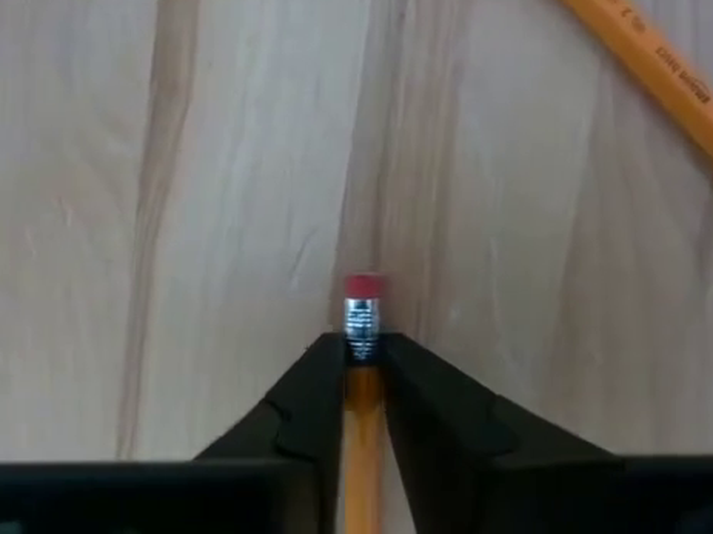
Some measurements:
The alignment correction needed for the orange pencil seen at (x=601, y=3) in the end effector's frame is 3.9 cm right and 6.8 cm up.
